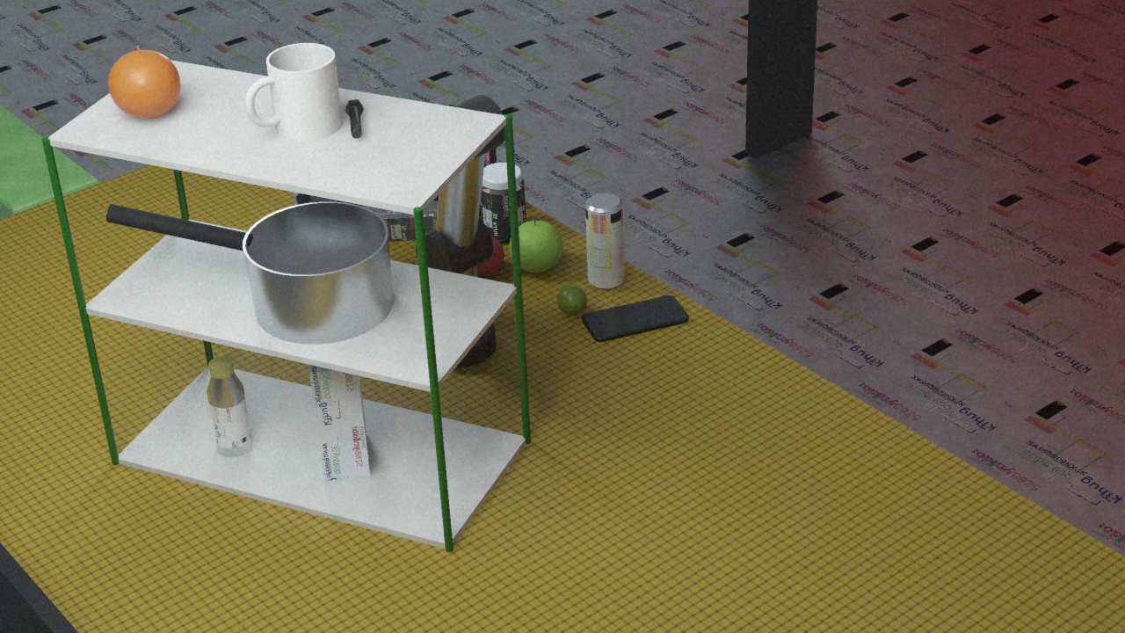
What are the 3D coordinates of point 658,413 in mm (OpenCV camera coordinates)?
(125, 127, 2379)

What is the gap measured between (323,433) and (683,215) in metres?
2.122

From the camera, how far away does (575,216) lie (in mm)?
4257

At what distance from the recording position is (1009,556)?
6.955 feet

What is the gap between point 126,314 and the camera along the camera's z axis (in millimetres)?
2187

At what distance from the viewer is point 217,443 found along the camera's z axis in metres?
2.319

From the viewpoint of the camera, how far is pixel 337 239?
2.229 metres

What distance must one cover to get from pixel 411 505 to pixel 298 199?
585mm

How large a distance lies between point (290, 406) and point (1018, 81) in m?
2.908

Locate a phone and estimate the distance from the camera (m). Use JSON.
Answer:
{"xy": [635, 318], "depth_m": 2.554}

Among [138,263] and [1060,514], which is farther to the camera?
[1060,514]

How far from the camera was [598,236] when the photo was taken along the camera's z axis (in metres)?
2.584

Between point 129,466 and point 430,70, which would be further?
point 430,70

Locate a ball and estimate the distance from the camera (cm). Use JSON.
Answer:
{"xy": [571, 300], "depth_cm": 255.5}

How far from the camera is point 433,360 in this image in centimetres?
201.2

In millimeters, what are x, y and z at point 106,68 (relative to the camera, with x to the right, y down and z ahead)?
(-1257, -685, 5033)

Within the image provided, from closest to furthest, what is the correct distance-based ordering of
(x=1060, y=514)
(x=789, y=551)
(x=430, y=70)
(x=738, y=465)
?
(x=789, y=551) < (x=738, y=465) < (x=1060, y=514) < (x=430, y=70)

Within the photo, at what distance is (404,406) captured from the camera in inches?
95.01

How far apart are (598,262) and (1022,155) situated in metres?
2.129
